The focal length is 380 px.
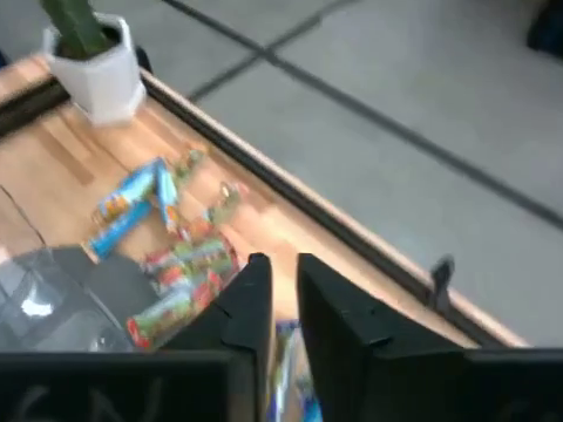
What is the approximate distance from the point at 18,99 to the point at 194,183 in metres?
0.400

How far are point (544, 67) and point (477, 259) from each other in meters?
1.379

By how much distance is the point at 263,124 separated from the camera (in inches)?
72.97

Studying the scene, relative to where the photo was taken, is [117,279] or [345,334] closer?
[345,334]

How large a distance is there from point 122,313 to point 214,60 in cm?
191.3

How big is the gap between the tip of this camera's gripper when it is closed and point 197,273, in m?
0.423

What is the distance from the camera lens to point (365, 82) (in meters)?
2.072

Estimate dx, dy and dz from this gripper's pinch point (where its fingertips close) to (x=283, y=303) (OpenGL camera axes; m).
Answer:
(-0.001, -0.105, -0.403)

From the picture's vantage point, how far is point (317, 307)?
0.284ft

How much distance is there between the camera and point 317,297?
8.6cm

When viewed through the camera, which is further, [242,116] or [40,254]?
[242,116]

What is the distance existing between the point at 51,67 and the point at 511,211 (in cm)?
171.0

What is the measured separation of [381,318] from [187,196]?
1.828 feet

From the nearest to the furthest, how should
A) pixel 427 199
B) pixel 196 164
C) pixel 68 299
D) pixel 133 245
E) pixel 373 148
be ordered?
pixel 68 299 → pixel 133 245 → pixel 196 164 → pixel 427 199 → pixel 373 148

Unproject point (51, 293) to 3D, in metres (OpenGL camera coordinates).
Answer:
(-0.316, -0.113, -0.501)

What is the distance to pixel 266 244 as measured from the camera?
0.560 m

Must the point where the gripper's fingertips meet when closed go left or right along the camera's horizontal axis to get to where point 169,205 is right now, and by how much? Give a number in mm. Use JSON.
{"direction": "left", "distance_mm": 167}

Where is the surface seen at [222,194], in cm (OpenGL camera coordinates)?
(-9.5, 2.7, -60.4)

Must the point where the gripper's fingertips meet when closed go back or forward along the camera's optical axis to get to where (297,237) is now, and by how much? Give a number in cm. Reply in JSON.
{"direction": "forward", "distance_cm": 45.8}

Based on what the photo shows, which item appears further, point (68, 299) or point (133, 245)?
point (133, 245)

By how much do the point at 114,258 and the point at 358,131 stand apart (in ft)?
5.006

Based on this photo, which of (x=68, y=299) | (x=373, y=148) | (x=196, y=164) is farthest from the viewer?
(x=373, y=148)

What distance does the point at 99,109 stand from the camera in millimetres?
645

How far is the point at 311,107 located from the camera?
6.369ft

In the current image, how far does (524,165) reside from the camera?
5.878 feet

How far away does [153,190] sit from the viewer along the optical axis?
1.881ft

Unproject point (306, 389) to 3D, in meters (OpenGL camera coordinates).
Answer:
(0.028, -0.203, -0.438)
